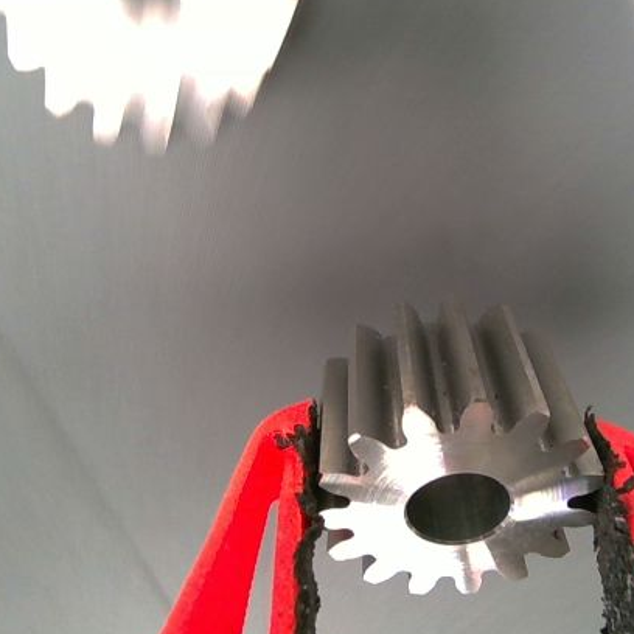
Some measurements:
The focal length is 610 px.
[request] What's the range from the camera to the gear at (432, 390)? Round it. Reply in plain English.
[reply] 3 inches from the camera.
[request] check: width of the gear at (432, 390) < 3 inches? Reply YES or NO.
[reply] YES.
